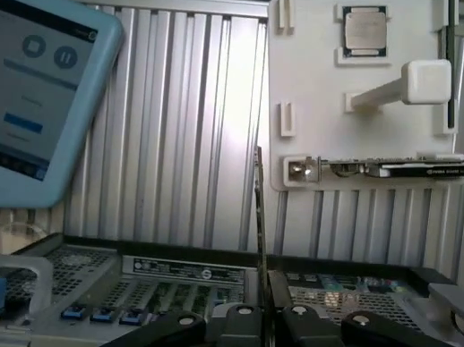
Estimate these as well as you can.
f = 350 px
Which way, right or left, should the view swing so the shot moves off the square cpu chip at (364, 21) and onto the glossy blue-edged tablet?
Left.
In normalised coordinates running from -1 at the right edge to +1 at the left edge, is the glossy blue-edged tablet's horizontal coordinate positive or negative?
Positive.
